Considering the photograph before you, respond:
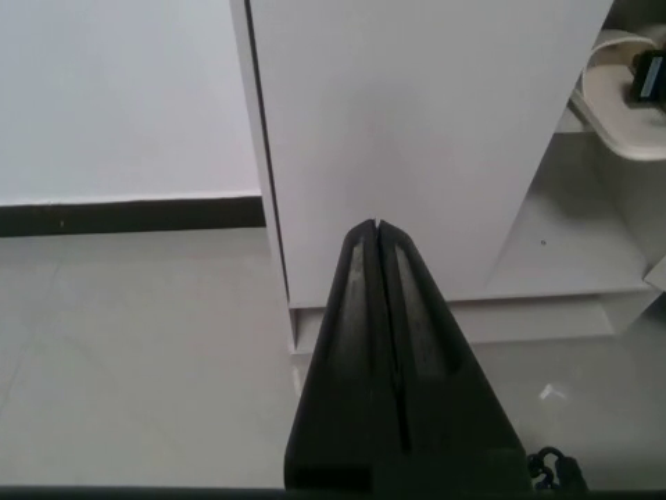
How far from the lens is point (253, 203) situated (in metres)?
0.81

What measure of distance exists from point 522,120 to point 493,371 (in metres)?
0.44

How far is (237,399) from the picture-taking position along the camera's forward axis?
669 mm

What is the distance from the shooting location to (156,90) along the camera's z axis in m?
0.66

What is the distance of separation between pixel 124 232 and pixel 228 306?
260 mm

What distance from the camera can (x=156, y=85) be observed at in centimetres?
65.3

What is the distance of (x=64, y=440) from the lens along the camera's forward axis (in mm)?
629

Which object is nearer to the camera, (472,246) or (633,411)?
(472,246)

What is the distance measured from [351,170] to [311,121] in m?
0.07

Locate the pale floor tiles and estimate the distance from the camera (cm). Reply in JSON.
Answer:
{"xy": [79, 363], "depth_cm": 69.7}

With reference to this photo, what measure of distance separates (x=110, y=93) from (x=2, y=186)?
0.934ft

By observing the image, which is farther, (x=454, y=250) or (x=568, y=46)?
(x=454, y=250)

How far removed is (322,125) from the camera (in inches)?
15.26

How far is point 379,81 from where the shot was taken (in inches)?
14.19

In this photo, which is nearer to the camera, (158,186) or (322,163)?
(322,163)

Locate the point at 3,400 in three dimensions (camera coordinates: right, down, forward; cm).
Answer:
(-49.0, 22.4, 66.1)

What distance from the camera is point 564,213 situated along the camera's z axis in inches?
27.14

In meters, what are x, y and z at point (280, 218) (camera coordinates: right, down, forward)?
(-0.054, -0.032, 0.465)
